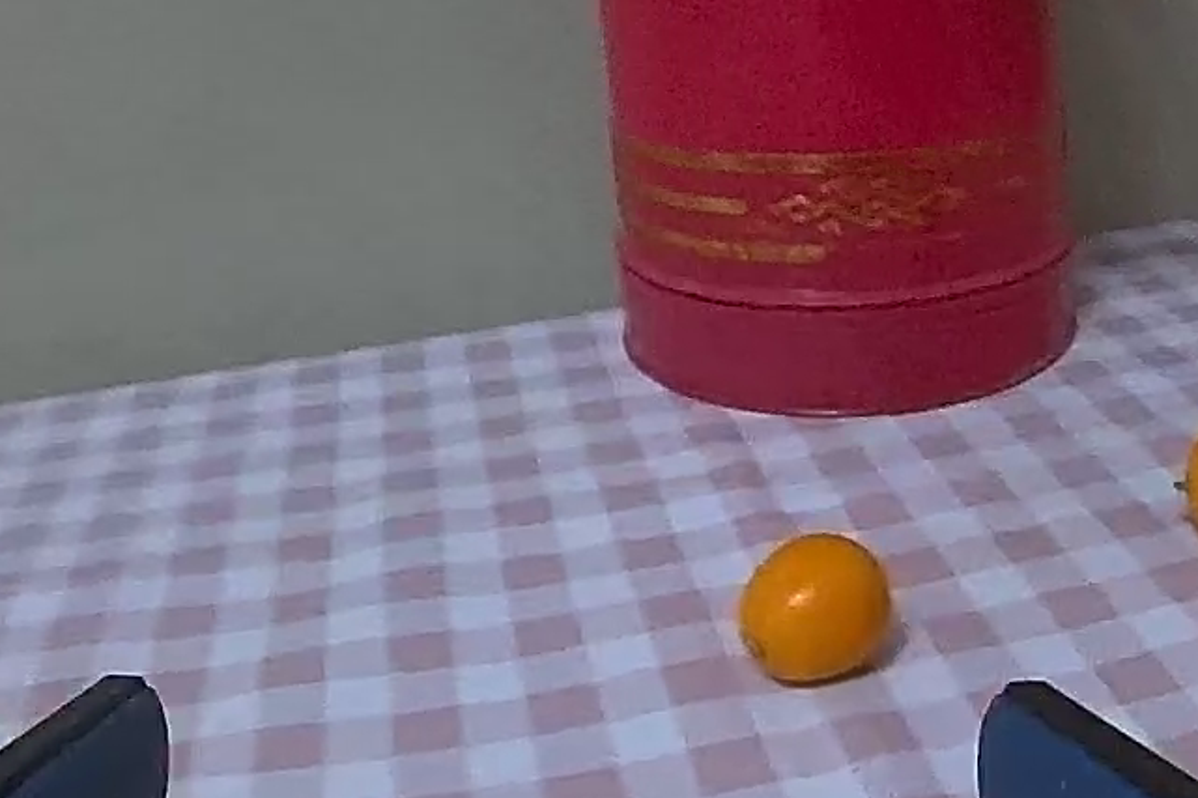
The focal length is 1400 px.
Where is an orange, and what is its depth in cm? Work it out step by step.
Position in the image: (819, 608)
Endpoints: (741, 632), (888, 583)
Span in the image = √((888 − 741)² + (632 − 583)²) = 155 px
Real span ≈ 3.2 cm
Distance = focal length × real span ÷ span in the image = 1400 × 3.2 ÷ 155 = 28.9 cm
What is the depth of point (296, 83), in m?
0.505
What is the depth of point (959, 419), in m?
0.397
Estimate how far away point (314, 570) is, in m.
0.358
